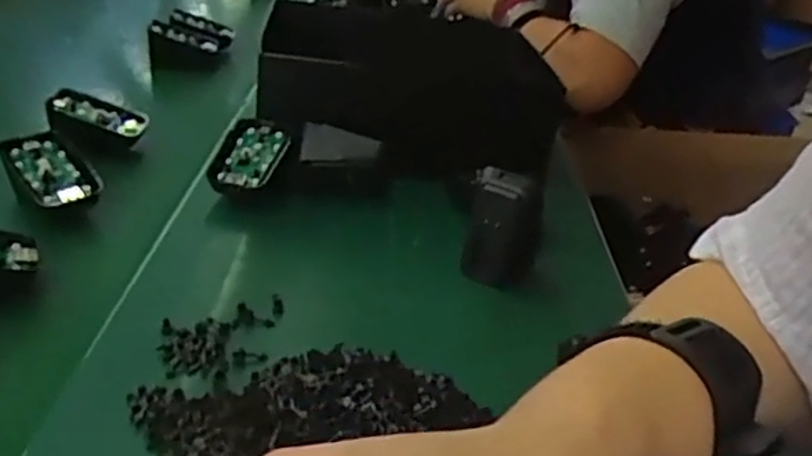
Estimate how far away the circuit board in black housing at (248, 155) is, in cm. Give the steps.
Edge pixels: (267, 121), (224, 193)
Real size ≈ 5.9 cm
Apparent size = √((267 - 224)² + (193 - 121)²) = 84 px
Focal length ≈ 780 px
Depth = focal length × real size / apparent size = 780 × 5.9 / 84 = 54.8 cm
